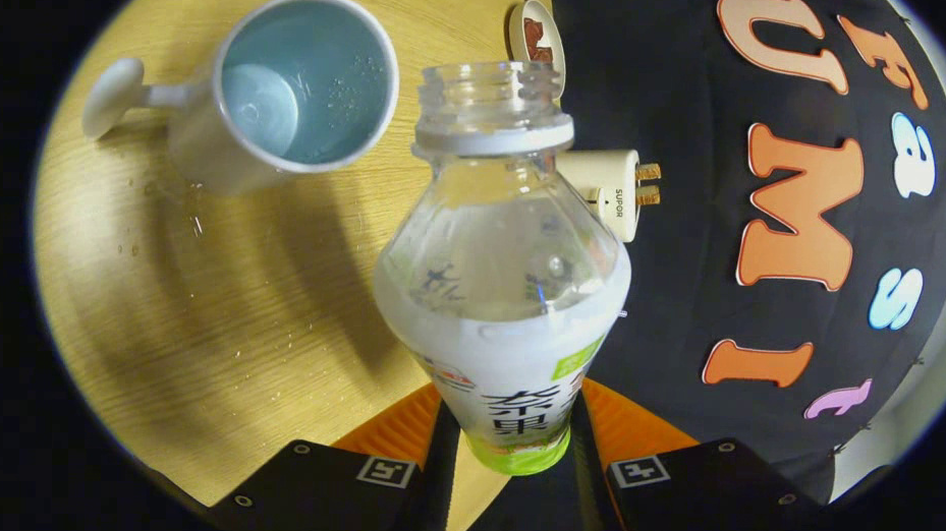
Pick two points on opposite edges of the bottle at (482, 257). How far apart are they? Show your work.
Real span ≈ 5.7 cm
Endpoints: (395, 236), (626, 293)
Apparent span = √((626 - 395)² + (293 - 236)²) = 238 px
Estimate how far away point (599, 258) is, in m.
0.074
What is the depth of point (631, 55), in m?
0.589
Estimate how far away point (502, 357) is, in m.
0.064
